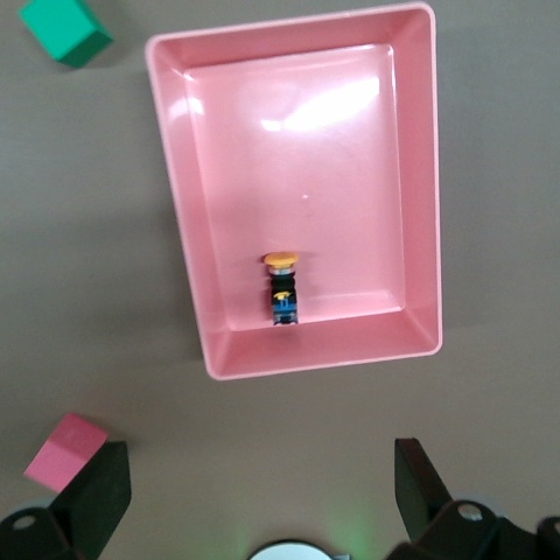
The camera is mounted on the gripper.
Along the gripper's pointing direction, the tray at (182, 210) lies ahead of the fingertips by 27 cm.
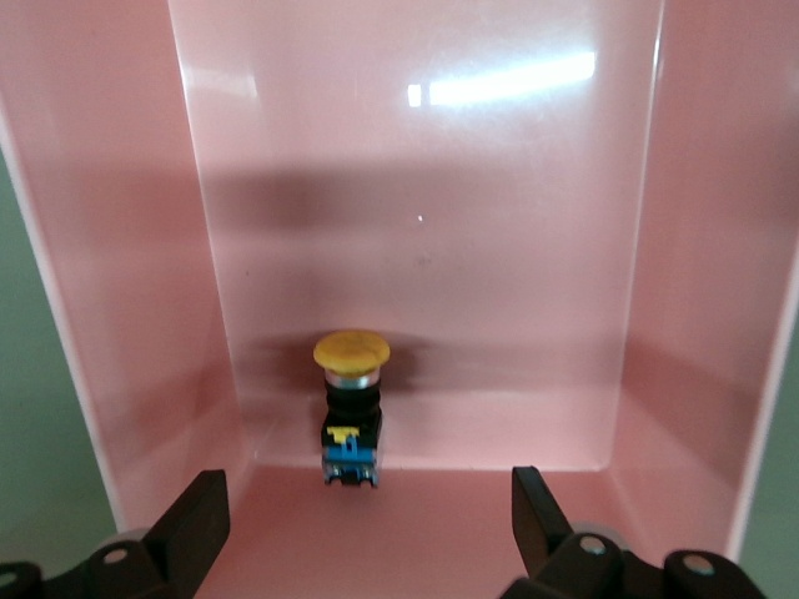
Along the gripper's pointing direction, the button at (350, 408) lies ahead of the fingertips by 8 cm.
